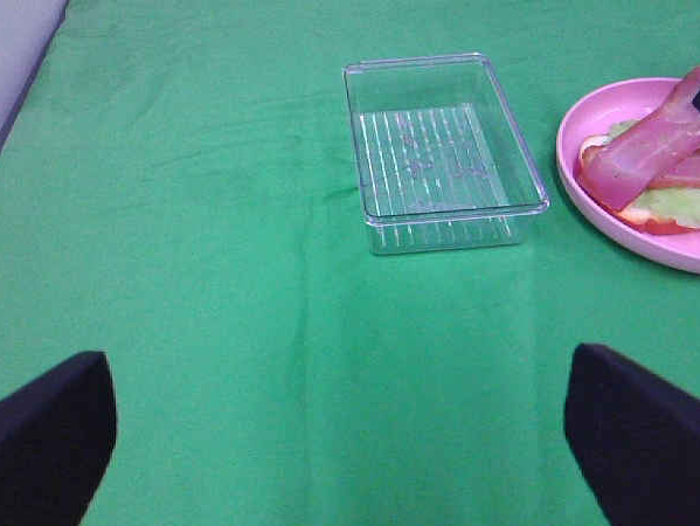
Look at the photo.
Depth reading at the spot at (504,219) (cm)? Tell me briefly.
Answer: Looks like 43.1 cm.
The spot at (358,206) further away than the spot at (328,111)?
Answer: No.
If I'm looking through this camera, how far away is the spot at (0,426) (cm)? Tell me briefly.
Answer: Looks like 8.7 cm.
Calculate the distance from the spot at (0,426) to the spot at (698,427). Answer in cm. Tell me briefly.
Answer: Approximately 10.3 cm.
need distance the spot at (580,507) to the spot at (454,295)
Answer in cm. Tell me briefly.
Answer: Roughly 15.3 cm.
Say the depth of the spot at (580,507). Answer in cm. Tell me briefly.
Answer: That's 33.9 cm.
